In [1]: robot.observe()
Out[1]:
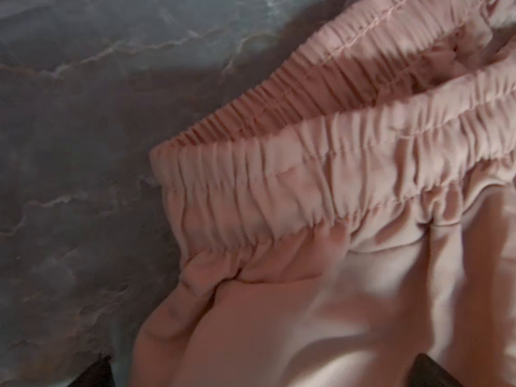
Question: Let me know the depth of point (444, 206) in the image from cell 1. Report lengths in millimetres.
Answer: 101

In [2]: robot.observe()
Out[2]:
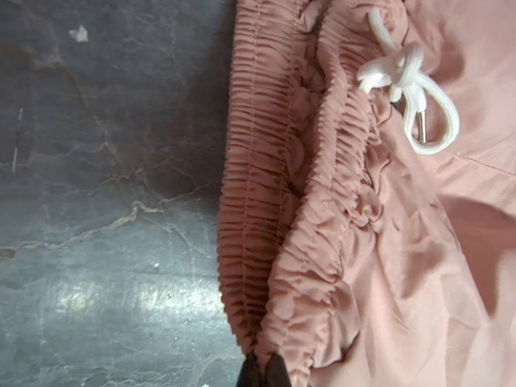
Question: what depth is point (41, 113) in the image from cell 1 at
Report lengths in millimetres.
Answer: 96

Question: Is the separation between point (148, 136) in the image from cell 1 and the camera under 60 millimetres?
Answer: no

